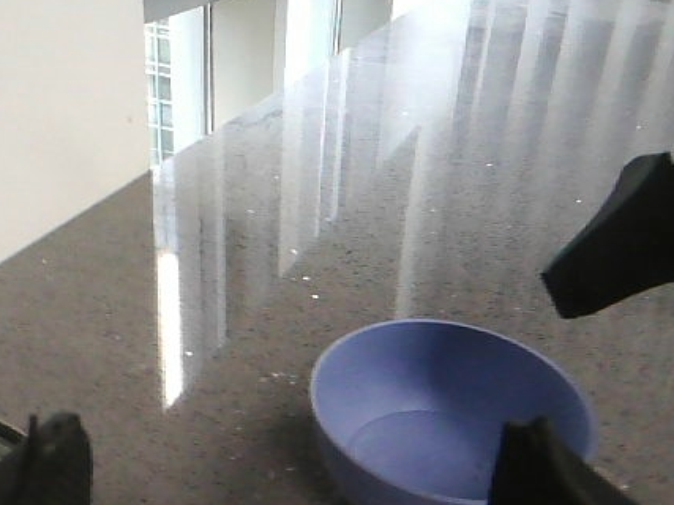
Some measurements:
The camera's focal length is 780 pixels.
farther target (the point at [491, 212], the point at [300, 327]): The point at [491, 212].
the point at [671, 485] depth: 46.4 centimeters.
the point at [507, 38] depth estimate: 139.6 centimeters.
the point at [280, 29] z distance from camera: 160.6 centimeters.
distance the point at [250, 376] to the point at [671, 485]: 26.2 centimeters.
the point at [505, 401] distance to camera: 47.5 centimeters.
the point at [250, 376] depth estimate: 52.0 centimeters.
